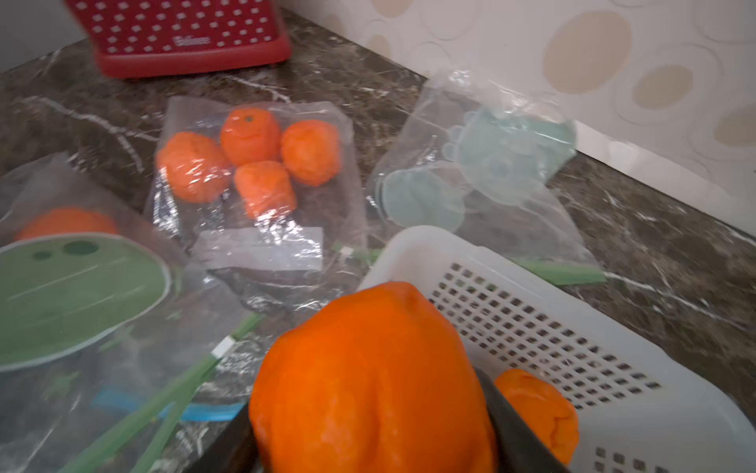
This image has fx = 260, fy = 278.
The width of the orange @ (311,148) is 67 mm.
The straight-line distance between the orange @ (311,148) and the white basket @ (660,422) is 374 mm.
